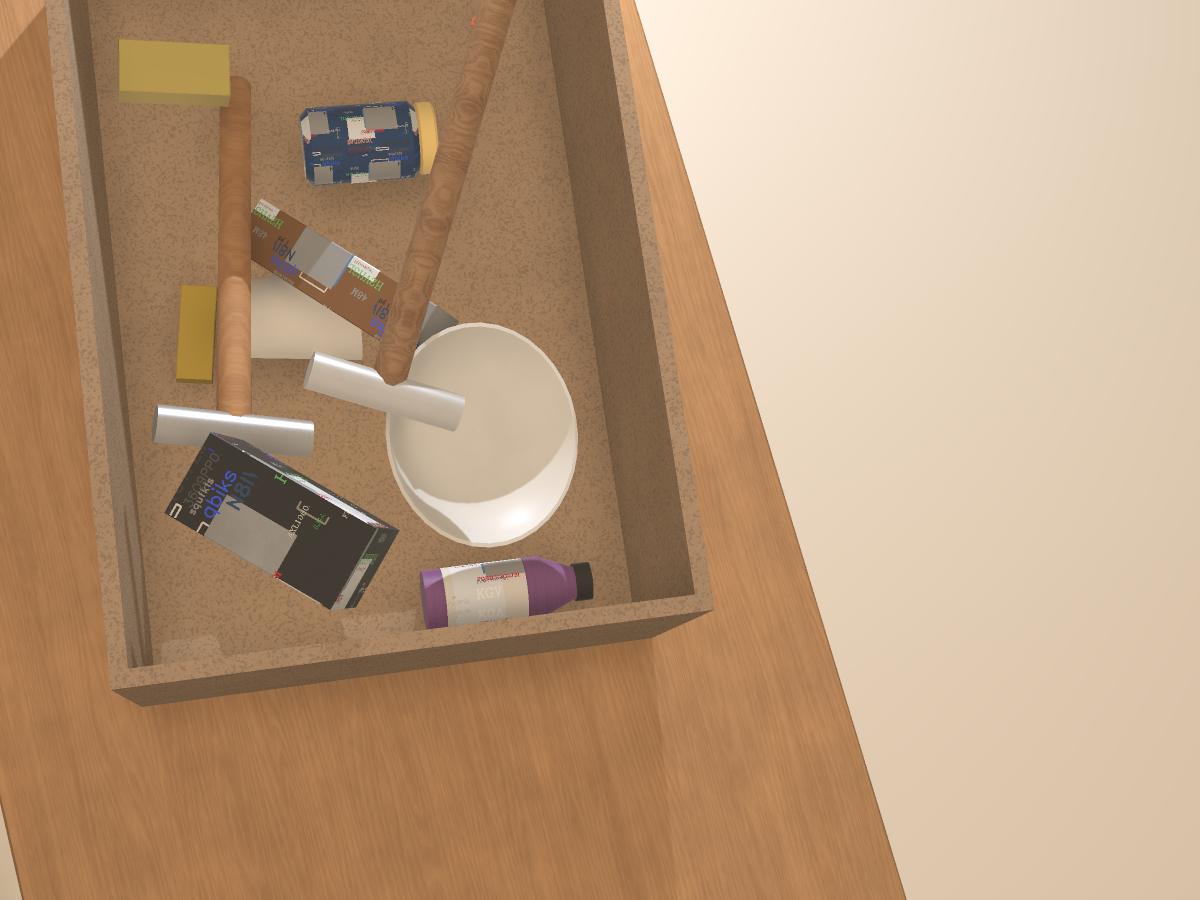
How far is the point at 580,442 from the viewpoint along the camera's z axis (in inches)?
55.40

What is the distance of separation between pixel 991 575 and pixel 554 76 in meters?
0.953

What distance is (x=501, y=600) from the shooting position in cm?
132.4

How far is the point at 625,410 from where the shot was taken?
1.332 m

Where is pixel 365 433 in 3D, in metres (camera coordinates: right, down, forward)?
(-0.187, -0.013, 1.379)

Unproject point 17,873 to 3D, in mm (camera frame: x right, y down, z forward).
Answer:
(-431, 313, 1276)

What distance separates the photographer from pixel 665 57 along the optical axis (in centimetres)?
217.3

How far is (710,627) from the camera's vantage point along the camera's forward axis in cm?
139.8

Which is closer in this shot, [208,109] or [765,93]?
[208,109]

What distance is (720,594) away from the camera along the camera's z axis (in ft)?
4.610

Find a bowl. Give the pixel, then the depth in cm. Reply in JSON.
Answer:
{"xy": [492, 441], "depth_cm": 131.1}

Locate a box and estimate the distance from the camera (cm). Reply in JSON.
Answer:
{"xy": [282, 522], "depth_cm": 113.5}

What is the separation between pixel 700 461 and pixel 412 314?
12.75 inches

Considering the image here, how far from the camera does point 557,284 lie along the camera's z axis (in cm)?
143.0

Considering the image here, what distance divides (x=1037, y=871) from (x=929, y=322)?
26.72 inches

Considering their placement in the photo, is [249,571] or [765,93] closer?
[249,571]

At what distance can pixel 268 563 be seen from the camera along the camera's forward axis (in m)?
1.134

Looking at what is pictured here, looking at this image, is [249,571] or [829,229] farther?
[829,229]

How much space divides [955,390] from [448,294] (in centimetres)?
93.3
